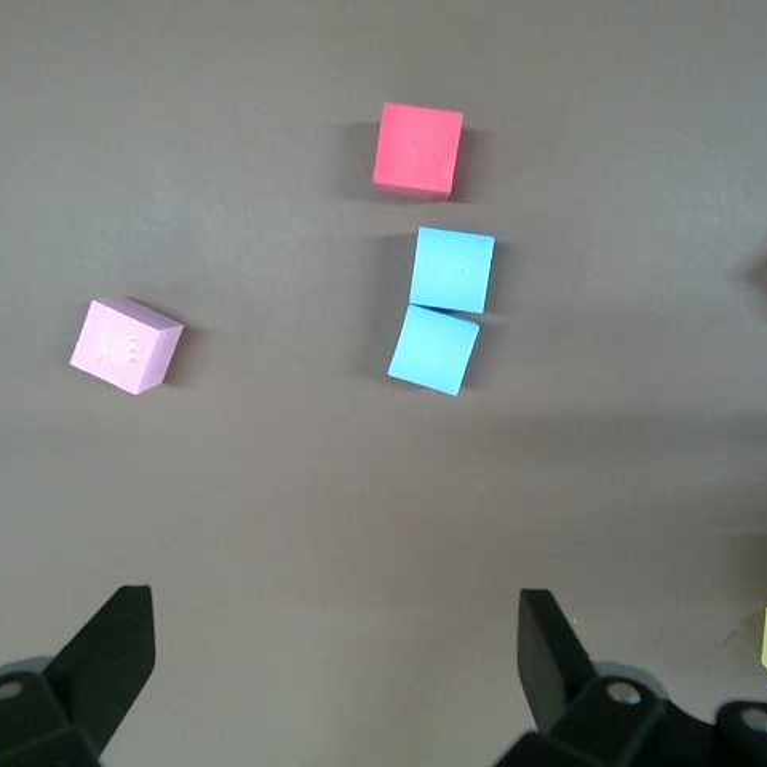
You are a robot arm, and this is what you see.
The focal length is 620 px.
Operator: To shift the view from the pink block at column 125, row 344 toward the light blue block at column 435, row 342, should the camera pan right or left?
Robot: right
Operator: Should a hand pushing the pink block at column 125, row 344 toward the gripper rest on its left side, camera's view?
Robot: yes
